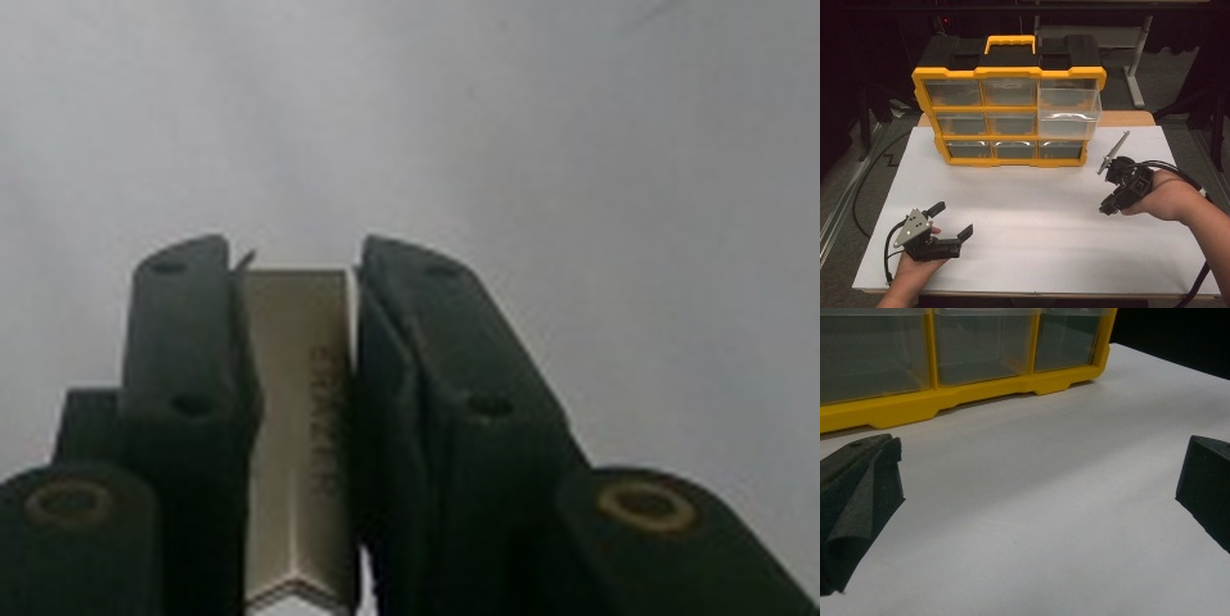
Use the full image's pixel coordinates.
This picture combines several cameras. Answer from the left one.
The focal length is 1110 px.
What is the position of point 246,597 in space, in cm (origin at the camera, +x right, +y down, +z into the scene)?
(-1.2, 2.2, 8.1)

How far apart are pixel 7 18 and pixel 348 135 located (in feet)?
0.236

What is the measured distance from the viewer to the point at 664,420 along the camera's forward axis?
0.218 meters

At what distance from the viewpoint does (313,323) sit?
0.314 ft

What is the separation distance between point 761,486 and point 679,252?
0.150ft

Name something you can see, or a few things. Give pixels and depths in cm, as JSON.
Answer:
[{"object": "bar", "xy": [303, 460], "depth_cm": 8.9}]

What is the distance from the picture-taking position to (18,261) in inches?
8.35

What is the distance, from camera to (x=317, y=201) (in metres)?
0.214

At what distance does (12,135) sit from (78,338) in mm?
43

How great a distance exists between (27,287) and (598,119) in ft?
0.375

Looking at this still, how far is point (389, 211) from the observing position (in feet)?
0.706

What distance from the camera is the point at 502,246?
0.216 metres

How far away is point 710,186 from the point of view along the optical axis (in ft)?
0.712

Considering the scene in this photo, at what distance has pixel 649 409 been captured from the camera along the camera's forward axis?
0.218 metres

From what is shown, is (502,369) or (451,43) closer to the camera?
(502,369)

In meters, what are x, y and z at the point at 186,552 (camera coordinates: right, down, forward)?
(-0.016, 0.017, 0.076)
